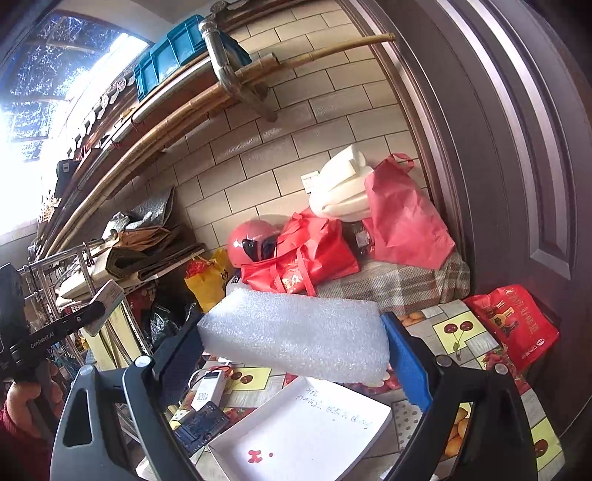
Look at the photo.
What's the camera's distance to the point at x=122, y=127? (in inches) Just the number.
24.2

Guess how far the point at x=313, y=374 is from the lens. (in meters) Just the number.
0.090

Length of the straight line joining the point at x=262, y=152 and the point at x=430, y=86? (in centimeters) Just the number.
79.8

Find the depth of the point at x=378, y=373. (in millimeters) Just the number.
83

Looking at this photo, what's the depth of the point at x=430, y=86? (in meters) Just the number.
0.482

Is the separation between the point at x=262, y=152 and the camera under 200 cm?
yes

